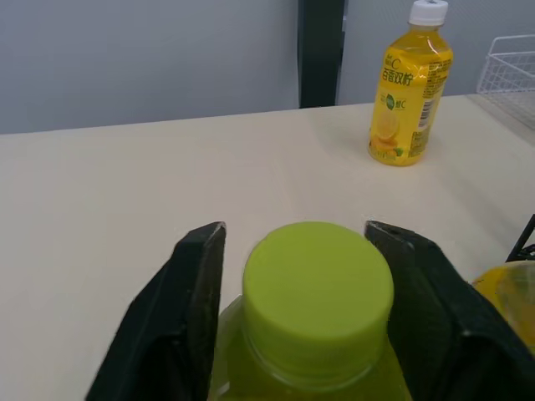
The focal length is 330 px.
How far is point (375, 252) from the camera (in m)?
0.07
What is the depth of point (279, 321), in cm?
6.1
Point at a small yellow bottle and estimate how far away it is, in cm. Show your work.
Position in the image: (416, 62)
Edges: (380, 72), (442, 90)
Size in the image = sqrt((442 - 380)^2 + (90 - 72)^2) = 65 px
Real size: about 6.4 cm
Depth = focal length * real size / size in the image = 330 * 6.4 / 65 = 32.5 cm
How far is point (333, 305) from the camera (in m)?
0.06
